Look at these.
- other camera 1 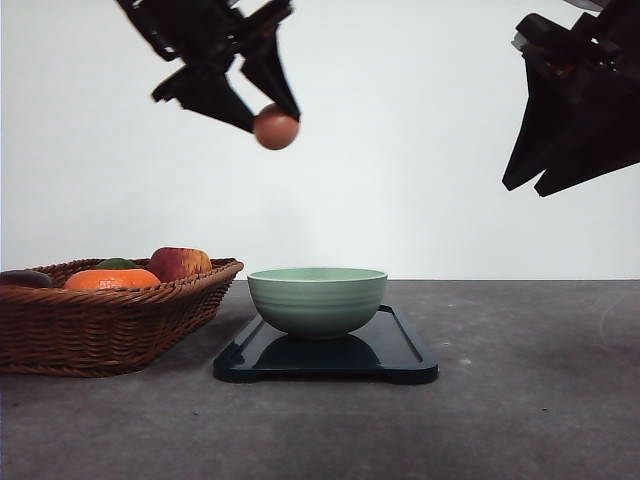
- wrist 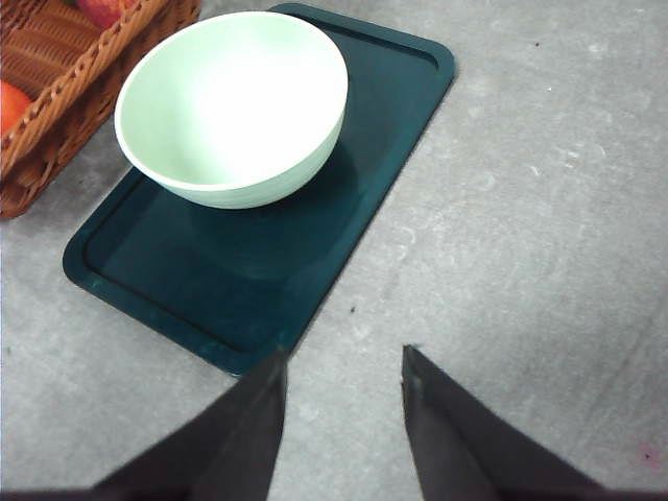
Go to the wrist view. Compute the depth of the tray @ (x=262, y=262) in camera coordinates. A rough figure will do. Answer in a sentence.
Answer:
The tray @ (x=262, y=262) sits 285 millimetres from the camera.
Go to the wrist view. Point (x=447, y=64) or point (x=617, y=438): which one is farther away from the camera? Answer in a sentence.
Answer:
For point (x=447, y=64) versus point (x=617, y=438), the deeper object is point (x=447, y=64).
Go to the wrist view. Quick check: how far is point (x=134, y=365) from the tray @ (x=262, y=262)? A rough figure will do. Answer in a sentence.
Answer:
The distance of point (x=134, y=365) from the tray @ (x=262, y=262) is about 91 millimetres.
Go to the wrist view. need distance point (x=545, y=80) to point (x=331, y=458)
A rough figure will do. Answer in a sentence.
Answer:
The direct distance between point (x=545, y=80) and point (x=331, y=458) works out to 280 millimetres.
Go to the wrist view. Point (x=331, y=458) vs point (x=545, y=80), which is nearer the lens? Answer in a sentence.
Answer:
Depth-wise, of point (x=331, y=458) and point (x=545, y=80), the nearer is point (x=331, y=458).
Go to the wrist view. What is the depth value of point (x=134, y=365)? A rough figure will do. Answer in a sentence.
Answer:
Point (x=134, y=365) has a depth from the camera of 266 millimetres.
